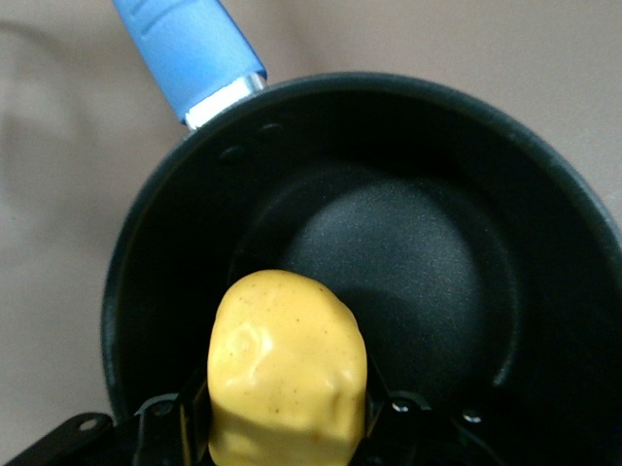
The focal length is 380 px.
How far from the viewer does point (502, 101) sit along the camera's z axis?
0.596 ft

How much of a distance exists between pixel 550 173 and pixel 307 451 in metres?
0.111

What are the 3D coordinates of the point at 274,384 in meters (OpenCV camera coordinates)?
(-0.013, 0.049, 0.121)

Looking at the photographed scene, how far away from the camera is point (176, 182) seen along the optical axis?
133mm

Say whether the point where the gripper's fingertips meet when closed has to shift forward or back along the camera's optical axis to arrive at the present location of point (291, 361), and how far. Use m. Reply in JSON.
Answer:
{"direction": "back", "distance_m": 0.041}

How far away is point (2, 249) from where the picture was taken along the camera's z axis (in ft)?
0.884

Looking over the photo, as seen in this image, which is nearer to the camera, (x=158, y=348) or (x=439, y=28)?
(x=158, y=348)

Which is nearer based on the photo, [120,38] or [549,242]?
[549,242]

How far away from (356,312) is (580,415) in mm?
101

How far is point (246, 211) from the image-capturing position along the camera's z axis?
0.195m

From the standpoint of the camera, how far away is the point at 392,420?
0.350 feet

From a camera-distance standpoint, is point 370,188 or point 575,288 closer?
point 575,288

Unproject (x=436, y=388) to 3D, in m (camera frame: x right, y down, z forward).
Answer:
(0.062, 0.077, 0.187)

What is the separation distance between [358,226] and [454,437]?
114mm

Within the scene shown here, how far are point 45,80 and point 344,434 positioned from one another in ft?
0.980

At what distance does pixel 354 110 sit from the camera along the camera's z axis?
12.5 centimetres

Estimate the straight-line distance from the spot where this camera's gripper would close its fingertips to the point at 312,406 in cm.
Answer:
4.5

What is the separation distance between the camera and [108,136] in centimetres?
24.7

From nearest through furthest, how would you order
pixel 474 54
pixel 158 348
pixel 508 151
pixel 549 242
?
pixel 508 151
pixel 549 242
pixel 158 348
pixel 474 54

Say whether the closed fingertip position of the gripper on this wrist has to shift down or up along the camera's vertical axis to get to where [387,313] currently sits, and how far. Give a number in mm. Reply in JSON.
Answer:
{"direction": "up", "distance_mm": 19}

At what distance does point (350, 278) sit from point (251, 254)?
5.5cm

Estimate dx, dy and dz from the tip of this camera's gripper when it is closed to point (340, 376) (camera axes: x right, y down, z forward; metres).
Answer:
(0.020, -0.013, -0.039)

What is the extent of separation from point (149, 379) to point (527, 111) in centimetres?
20.7

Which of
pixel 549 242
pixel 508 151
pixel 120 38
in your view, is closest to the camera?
pixel 508 151

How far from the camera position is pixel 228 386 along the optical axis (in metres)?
0.121

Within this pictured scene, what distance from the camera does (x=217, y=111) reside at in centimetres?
13.2

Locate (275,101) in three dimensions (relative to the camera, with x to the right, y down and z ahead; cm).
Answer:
(-1.2, -4.2, 11.7)
